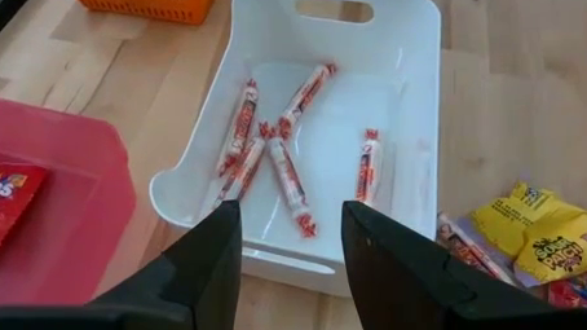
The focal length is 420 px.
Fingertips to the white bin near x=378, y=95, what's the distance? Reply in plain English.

It measures 24.1 cm.

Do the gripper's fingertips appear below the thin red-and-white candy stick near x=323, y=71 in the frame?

Yes.

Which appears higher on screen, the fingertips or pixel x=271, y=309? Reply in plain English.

The fingertips are higher in the photo.

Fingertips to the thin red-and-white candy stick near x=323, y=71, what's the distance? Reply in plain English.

It measures 24.0 cm.

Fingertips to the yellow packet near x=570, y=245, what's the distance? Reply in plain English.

It measures 21.3 cm.

